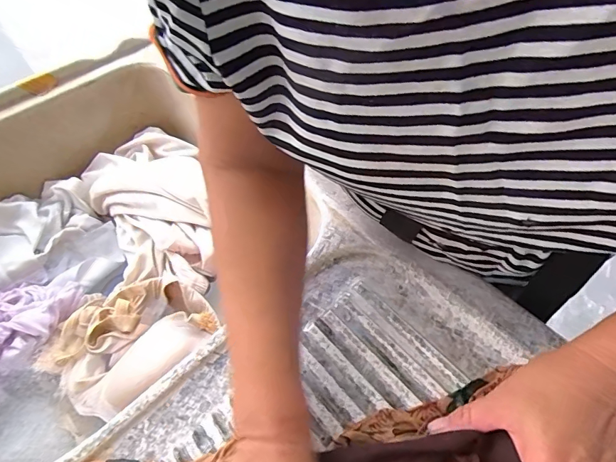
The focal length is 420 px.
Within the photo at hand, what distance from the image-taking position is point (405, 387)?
320 millimetres

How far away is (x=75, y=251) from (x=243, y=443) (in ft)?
1.503

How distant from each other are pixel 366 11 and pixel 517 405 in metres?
0.243

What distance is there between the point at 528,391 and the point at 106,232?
574mm

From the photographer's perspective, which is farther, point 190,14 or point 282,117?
point 282,117

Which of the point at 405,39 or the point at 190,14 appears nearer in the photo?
the point at 405,39

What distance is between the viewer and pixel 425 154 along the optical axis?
19.8 cm

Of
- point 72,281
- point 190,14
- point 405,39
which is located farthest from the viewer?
point 72,281

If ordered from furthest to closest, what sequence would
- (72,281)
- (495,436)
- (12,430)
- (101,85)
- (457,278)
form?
(101,85) > (72,281) > (12,430) > (457,278) > (495,436)

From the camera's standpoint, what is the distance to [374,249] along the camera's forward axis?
0.384 metres

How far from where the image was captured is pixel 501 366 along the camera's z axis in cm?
31.7

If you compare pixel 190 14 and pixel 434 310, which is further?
pixel 434 310

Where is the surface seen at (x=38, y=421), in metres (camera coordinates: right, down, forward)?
(-0.302, 0.214, 0.469)

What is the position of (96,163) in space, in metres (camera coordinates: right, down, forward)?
(-0.328, -0.105, 0.649)

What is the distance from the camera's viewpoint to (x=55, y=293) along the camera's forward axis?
1.859ft

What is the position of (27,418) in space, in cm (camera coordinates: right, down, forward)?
(-31.7, 21.2, 47.3)

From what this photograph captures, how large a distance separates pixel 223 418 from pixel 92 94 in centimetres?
56.3

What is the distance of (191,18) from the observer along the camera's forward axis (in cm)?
19.0

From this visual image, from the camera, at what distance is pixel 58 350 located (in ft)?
1.696

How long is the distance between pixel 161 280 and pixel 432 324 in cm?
34.5

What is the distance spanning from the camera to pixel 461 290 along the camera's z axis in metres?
0.342

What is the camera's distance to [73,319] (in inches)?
20.90

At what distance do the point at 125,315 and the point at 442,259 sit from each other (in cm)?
38.6
